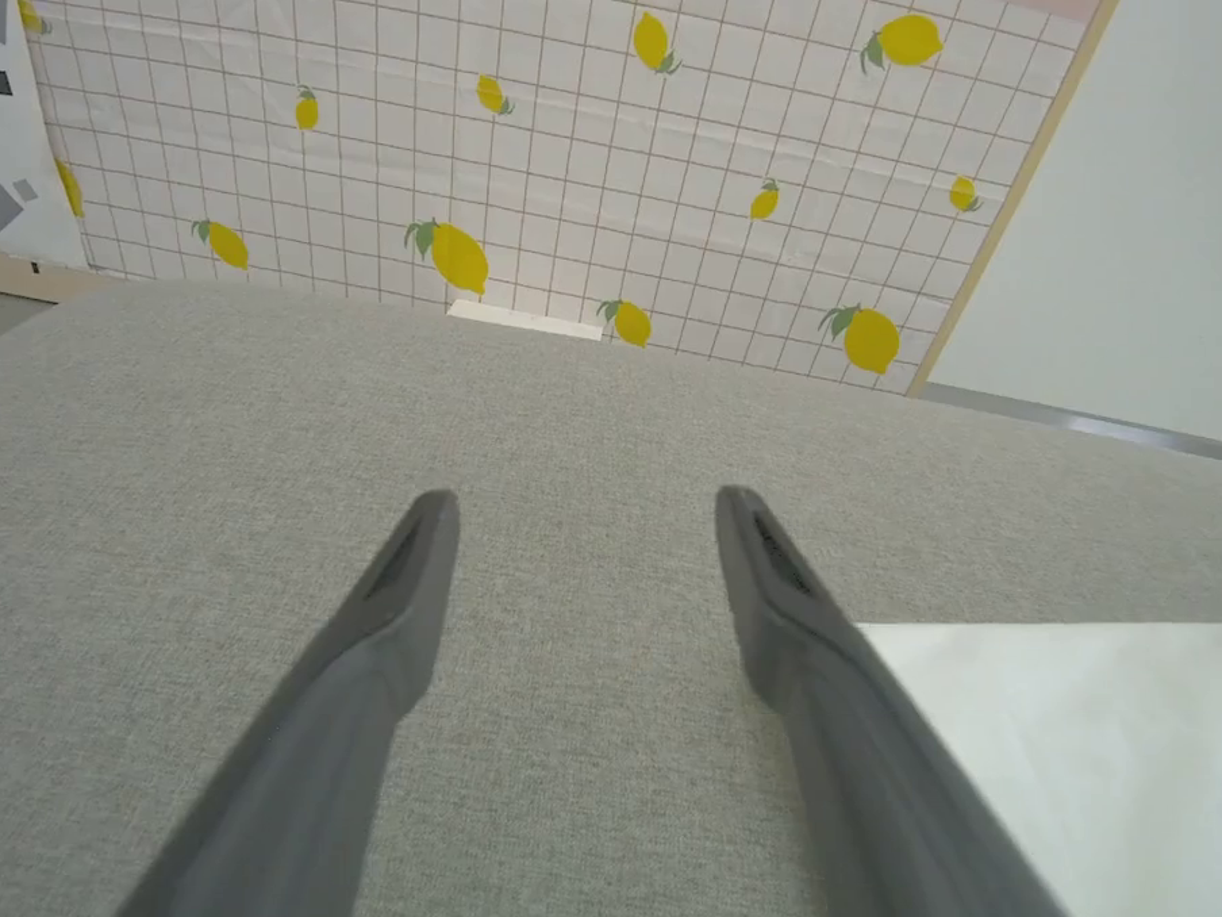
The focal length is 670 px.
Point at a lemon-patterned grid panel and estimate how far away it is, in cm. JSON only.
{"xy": [540, 162], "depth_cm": 85.8}
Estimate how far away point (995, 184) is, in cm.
80.8
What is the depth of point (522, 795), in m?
0.20
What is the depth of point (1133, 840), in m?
0.21
